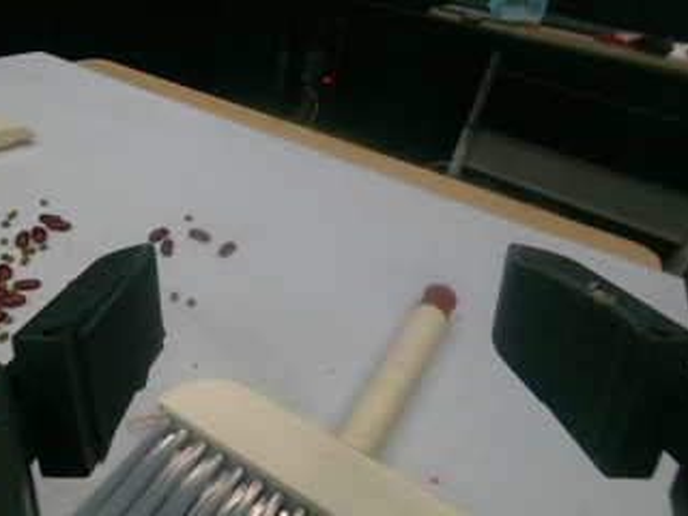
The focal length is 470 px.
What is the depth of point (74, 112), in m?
0.497
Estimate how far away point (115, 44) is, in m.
1.297
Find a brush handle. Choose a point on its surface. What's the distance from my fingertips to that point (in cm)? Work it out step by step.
Where the fingertips would meet: at (328, 293), depth ≈ 11.2 cm
Brush handle: at (373, 413), depth ≈ 23.0 cm
Ahead = object depth − fingertip depth = 23.0 − 11.2 = 11.8 cm
Right of the fingertips ≈ 3.2 cm
Down from the fingertips ≈ 6.8 cm
Total distance = √(ahead² + right² + down²) = √(11.8² + 3.2² + 6.8²) = 14.0 cm
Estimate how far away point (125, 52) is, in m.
1.336
